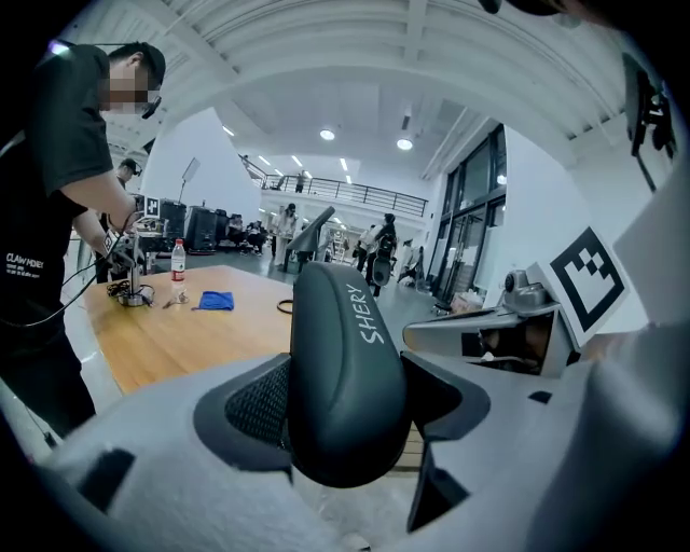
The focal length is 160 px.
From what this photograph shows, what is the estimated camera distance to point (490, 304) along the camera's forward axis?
1.91 meters

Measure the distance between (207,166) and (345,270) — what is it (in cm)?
486.9

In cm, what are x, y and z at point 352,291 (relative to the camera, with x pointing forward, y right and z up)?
(11.8, 0.5, -1.2)

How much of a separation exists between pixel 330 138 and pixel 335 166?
1.14 meters

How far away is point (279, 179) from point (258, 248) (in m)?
3.36

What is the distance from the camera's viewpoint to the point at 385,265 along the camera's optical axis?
2.34 metres

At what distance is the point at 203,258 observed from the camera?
290.2cm

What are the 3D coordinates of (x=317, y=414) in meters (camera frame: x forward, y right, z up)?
(0.071, -0.014, -0.075)

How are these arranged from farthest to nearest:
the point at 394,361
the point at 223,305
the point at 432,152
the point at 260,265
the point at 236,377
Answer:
the point at 432,152, the point at 260,265, the point at 223,305, the point at 394,361, the point at 236,377

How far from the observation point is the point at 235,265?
10.060 ft

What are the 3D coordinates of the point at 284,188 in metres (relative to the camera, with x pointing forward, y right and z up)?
(6.121, -2.520, 3.619)

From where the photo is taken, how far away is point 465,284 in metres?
3.14

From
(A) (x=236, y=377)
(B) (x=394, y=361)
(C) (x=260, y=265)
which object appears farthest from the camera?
(C) (x=260, y=265)

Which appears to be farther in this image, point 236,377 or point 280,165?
point 280,165

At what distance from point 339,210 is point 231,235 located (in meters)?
3.96

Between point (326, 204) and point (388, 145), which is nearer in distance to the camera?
point (388, 145)

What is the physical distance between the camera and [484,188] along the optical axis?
9.337 ft

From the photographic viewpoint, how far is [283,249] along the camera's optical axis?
12.158 feet

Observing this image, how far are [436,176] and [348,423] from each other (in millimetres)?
7409

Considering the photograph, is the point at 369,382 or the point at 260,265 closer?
the point at 369,382

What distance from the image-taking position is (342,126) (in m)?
4.22

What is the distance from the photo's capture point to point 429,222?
17.677 feet

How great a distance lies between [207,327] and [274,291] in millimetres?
486
